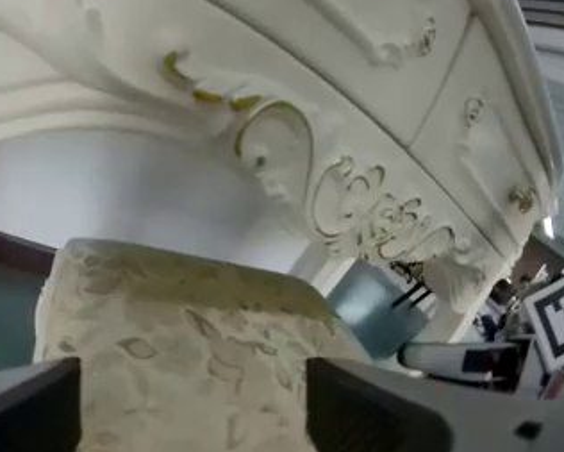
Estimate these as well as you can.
**Say which is more distant from the camera: the surface at 132,150 or the surface at 452,140. Reply in plain English.**
It would be the surface at 132,150.

**I'd like to know which is nearer the camera: the surface at 359,320 or the surface at 131,240. Reply in plain English.**
That's the surface at 131,240.

**How far does the surface at 409,322 lie from the point of view of this shot? Reply in plain English.**
Somewhere near 193.3 cm.

